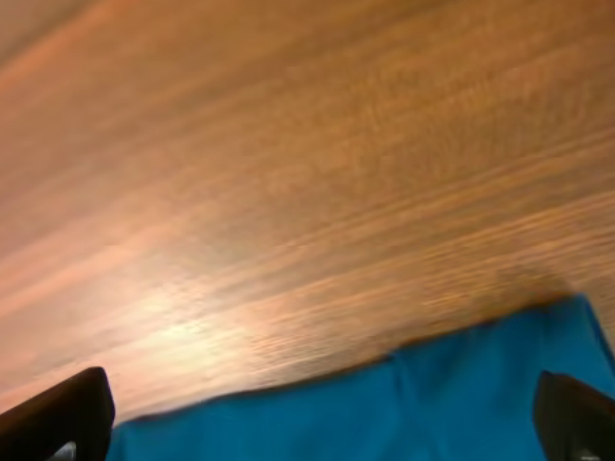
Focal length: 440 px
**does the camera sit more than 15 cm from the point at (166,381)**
yes

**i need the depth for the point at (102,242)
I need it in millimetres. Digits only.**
312

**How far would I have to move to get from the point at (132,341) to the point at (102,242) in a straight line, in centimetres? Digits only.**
7.1

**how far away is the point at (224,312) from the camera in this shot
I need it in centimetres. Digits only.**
27.7

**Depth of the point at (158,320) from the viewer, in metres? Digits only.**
0.295

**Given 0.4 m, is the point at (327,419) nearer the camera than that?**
yes

